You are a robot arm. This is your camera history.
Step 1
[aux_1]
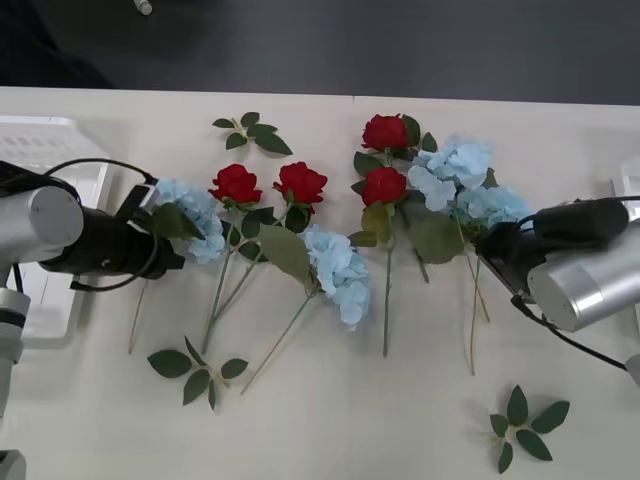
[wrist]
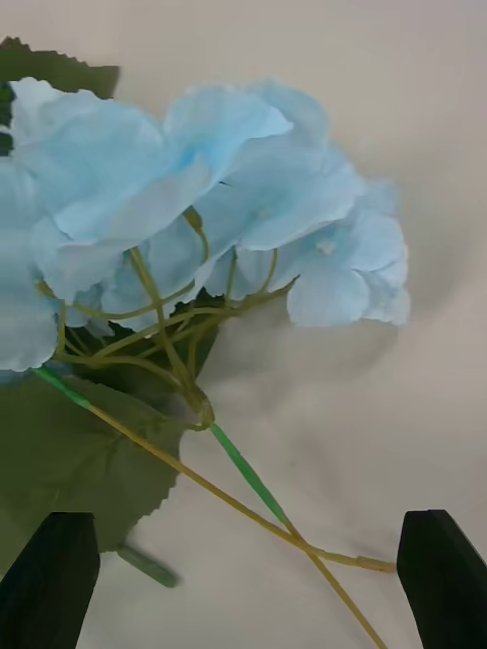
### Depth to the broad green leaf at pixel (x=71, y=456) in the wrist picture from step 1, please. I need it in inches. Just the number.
6.8

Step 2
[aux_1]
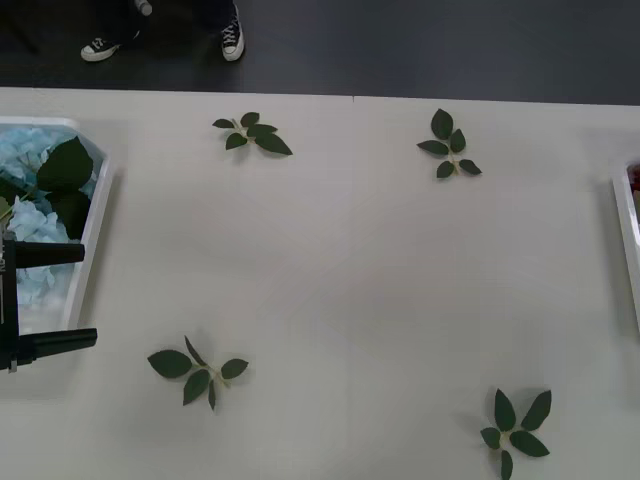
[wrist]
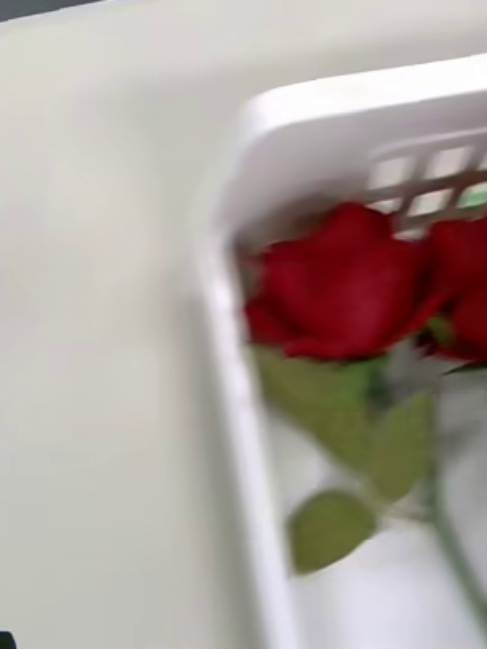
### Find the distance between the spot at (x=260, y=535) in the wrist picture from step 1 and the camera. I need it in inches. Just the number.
7.0

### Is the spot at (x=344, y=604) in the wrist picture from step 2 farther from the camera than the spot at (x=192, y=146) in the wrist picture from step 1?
yes

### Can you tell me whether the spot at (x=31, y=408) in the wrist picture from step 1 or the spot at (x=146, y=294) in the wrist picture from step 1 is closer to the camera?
spot at (x=146, y=294) in the wrist picture from step 1

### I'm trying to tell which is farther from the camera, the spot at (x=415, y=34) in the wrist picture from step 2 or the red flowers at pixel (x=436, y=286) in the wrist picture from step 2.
spot at (x=415, y=34) in the wrist picture from step 2

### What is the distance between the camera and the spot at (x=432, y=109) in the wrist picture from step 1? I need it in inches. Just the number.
5.6

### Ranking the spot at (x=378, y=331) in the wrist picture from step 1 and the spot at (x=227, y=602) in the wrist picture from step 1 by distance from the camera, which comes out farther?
spot at (x=227, y=602) in the wrist picture from step 1

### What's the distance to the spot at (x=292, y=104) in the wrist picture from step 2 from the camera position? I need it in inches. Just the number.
8.9

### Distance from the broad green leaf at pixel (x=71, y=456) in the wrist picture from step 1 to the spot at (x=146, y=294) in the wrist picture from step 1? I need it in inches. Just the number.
3.7

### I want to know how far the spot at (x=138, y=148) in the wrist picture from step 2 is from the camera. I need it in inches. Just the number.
13.6

